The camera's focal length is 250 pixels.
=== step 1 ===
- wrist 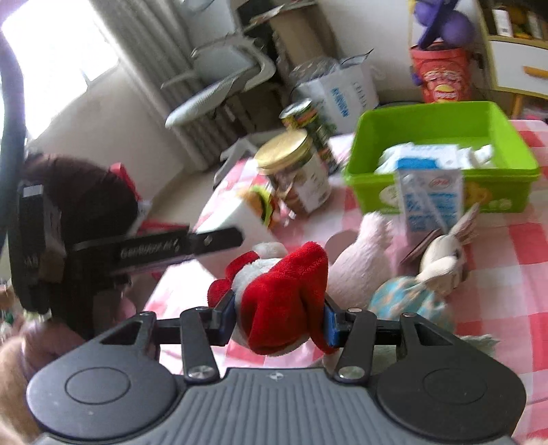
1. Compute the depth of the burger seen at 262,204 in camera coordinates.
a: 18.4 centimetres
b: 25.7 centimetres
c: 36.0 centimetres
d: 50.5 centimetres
c
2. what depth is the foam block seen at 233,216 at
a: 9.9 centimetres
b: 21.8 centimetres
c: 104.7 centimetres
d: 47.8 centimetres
b
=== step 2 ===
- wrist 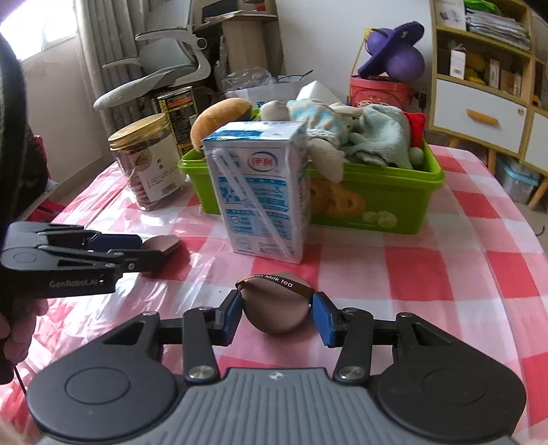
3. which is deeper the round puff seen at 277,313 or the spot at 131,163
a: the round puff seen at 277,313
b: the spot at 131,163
b
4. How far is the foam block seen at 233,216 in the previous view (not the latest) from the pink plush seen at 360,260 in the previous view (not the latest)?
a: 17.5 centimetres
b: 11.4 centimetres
b
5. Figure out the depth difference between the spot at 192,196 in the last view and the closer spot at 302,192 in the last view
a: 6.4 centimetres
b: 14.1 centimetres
b
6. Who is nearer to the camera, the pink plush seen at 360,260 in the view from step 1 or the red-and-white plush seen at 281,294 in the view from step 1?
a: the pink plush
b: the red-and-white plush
b
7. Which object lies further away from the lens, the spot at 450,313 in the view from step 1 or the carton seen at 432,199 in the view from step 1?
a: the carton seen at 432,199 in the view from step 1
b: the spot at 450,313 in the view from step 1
a
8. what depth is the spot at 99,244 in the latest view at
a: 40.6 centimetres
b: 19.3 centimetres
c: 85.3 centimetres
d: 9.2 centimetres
b
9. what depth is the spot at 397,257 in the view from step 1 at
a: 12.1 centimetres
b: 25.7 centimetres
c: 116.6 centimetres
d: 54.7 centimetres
b
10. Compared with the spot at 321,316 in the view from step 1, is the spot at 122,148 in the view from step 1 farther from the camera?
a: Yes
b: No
a
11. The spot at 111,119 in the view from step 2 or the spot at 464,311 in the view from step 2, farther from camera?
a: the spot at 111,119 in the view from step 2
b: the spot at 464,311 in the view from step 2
a
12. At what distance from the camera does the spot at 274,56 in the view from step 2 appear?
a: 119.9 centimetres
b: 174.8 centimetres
a
